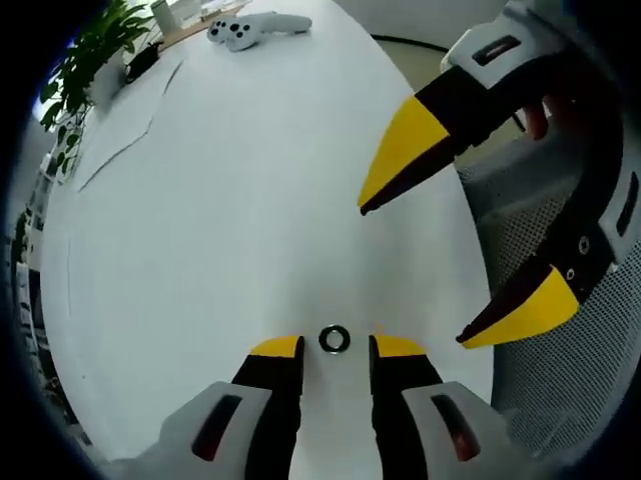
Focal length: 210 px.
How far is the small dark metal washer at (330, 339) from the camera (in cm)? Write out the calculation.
Physical size ≈ 2.0 cm
Endpoints: (318, 339), (350, 339)
Size in the image = 350 - 318 = 32 px
Depth = focal length * physical size / size in the image = 210 * 2.0 / 32 = 13.1 cm
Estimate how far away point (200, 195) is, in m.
0.146
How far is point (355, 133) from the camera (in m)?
0.157
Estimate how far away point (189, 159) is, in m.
0.154
